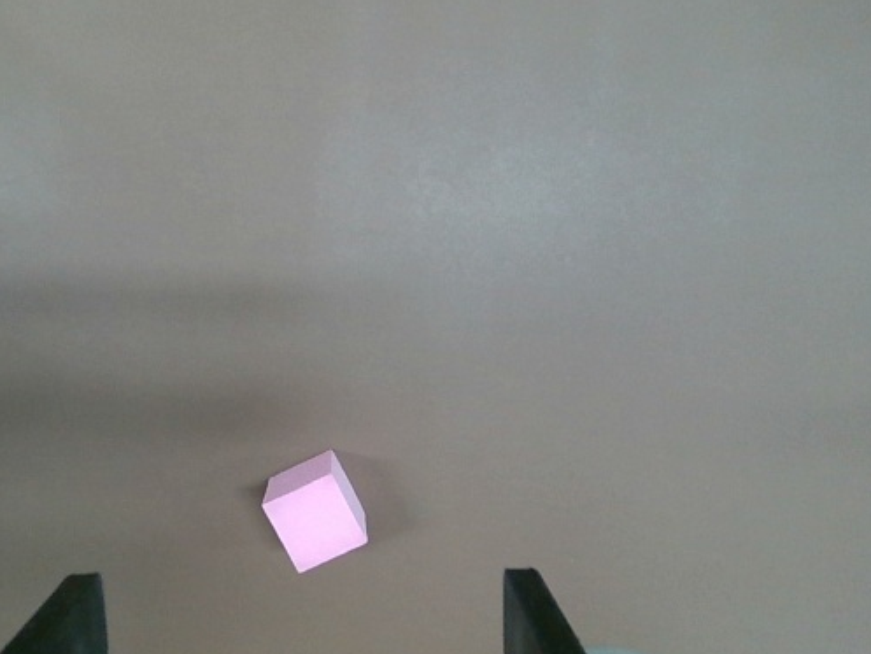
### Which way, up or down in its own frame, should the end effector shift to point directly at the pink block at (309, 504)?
Down

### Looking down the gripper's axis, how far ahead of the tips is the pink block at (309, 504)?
Around 33.9 centimetres

